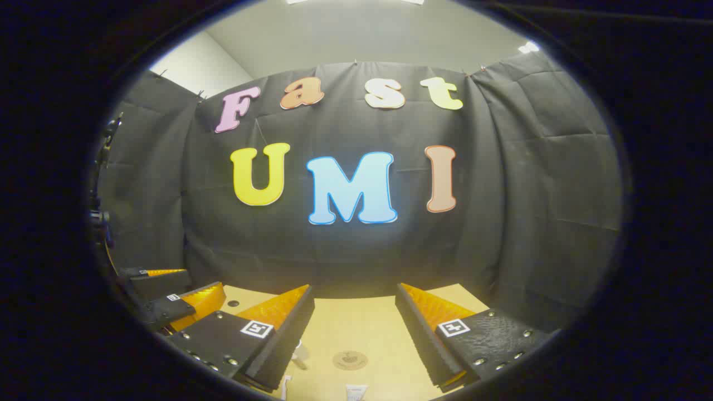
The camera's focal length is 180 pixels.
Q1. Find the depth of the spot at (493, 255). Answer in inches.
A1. The camera is 25.6 in from the spot at (493, 255).

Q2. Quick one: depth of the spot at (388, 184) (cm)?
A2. Its depth is about 68.7 cm.

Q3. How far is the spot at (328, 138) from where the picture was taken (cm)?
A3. It's roughly 68.1 cm from the lens.

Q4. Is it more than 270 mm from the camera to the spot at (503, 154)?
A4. Yes

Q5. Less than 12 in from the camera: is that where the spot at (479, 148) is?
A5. No

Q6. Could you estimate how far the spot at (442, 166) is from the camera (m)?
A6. Estimated at 0.683 m.

